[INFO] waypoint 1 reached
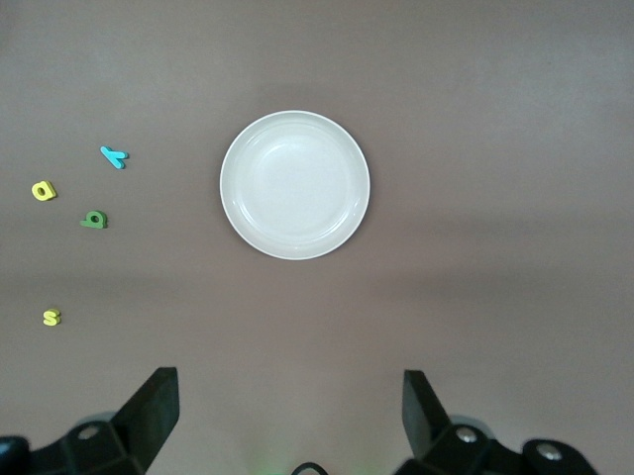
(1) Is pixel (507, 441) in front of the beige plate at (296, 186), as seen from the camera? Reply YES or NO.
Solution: NO
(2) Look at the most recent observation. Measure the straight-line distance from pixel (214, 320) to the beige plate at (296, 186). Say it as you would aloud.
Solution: ten inches
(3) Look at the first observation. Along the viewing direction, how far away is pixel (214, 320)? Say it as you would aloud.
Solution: twenty-three inches
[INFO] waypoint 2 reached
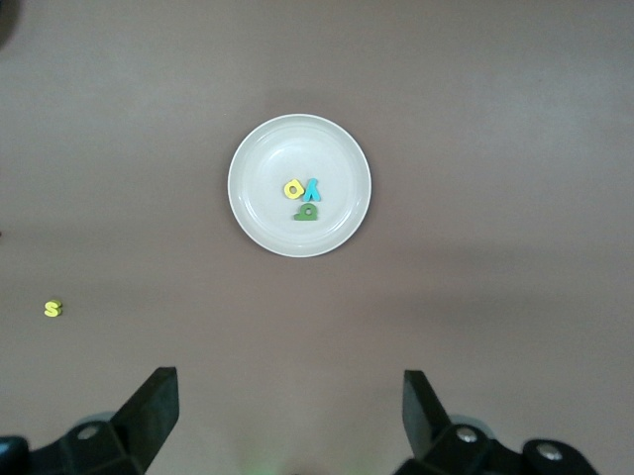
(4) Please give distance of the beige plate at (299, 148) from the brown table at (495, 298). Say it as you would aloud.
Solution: fifteen inches
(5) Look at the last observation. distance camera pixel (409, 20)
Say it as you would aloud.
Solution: twenty inches
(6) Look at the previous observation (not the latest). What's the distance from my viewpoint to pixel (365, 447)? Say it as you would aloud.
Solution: twenty-five inches
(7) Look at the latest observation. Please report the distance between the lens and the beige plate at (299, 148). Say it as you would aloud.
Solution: twenty-one inches
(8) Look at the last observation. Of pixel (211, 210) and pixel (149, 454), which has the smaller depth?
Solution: pixel (149, 454)
